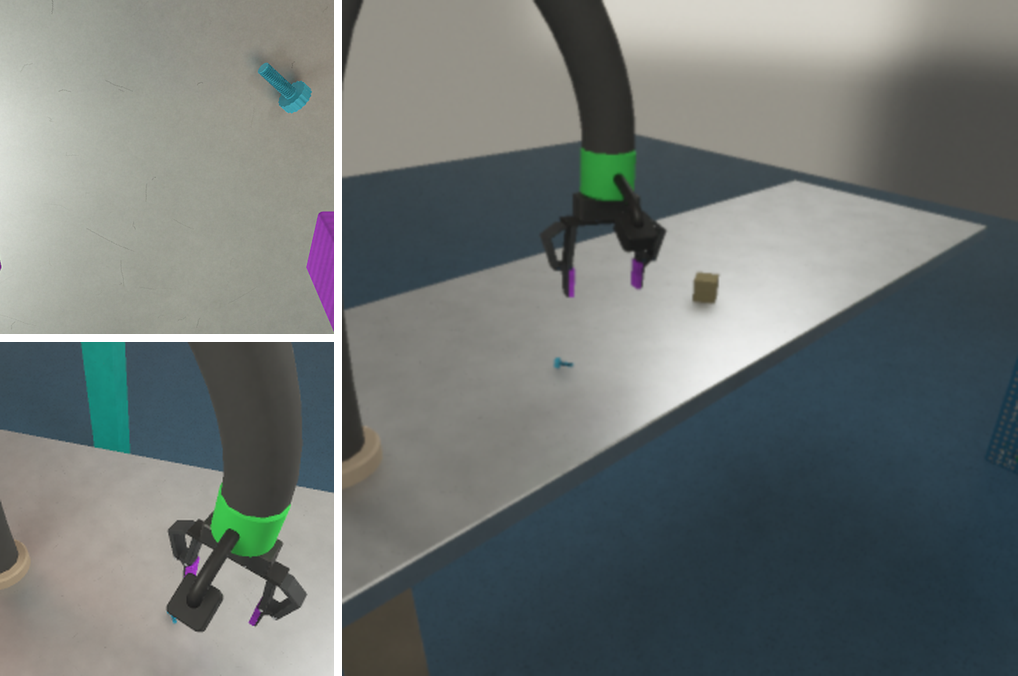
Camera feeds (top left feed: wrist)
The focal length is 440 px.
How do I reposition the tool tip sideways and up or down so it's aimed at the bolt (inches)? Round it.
Right 2in, up 0in

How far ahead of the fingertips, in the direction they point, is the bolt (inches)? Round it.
~4in

